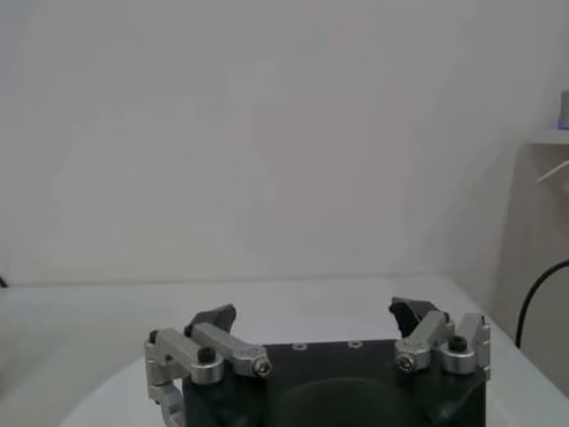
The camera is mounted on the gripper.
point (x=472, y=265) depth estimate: 23 inches
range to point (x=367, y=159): 22 inches
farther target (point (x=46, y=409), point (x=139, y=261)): Point (x=139, y=261)
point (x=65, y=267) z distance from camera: 25 inches
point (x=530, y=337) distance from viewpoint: 24 inches
